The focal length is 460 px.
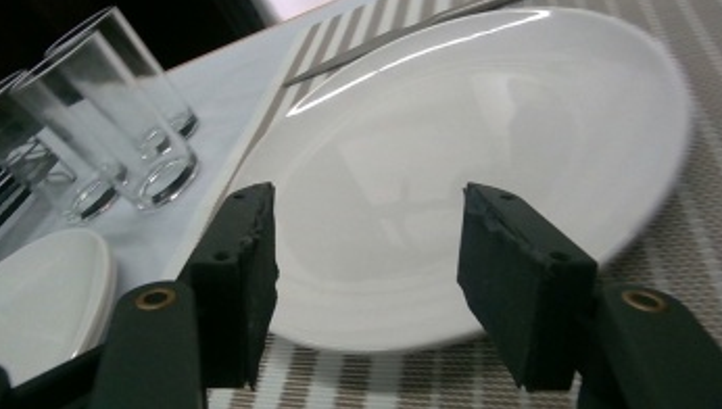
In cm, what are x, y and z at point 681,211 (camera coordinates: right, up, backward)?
(9.9, -0.2, -14.8)

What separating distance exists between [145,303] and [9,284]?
1.050 ft

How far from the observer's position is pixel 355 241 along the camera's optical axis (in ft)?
0.643

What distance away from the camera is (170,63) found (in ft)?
5.034

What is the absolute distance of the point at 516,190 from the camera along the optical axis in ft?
0.584

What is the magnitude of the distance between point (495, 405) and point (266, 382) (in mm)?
83

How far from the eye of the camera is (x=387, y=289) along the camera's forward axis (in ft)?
0.557

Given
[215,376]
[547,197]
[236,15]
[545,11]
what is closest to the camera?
[215,376]

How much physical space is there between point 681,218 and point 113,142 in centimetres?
28.4

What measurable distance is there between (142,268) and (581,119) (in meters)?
0.241

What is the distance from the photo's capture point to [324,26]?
40.8 centimetres

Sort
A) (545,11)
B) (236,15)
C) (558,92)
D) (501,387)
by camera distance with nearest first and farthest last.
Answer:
(501,387) → (558,92) → (545,11) → (236,15)

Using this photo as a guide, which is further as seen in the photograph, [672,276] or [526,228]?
[672,276]

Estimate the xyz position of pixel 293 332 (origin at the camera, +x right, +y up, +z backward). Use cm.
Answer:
(-2.4, -4.4, -15.5)

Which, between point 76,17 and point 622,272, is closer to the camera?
point 622,272

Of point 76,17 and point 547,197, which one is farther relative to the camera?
point 76,17

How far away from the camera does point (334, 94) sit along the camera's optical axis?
0.894ft

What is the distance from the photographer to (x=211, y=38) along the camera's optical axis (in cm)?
146.2

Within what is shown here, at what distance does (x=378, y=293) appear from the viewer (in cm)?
17.0

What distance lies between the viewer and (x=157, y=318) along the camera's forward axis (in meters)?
0.060

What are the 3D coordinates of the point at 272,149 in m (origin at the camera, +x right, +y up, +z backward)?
(-0.052, 0.032, -0.258)

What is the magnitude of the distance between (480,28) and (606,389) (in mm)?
221

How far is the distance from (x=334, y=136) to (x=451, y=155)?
0.077 metres
